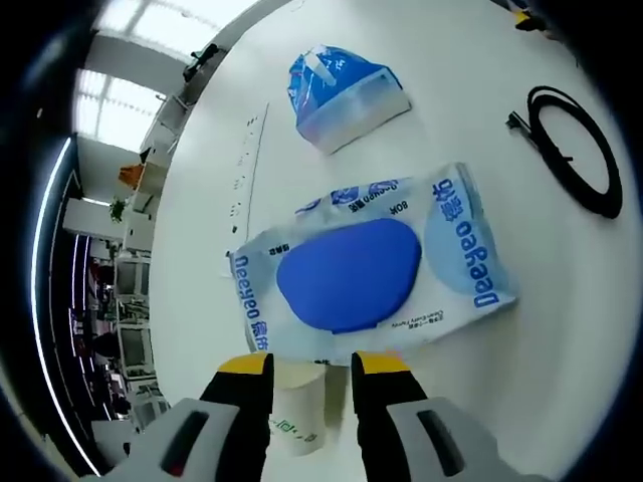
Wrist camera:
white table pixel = x=201, y=261
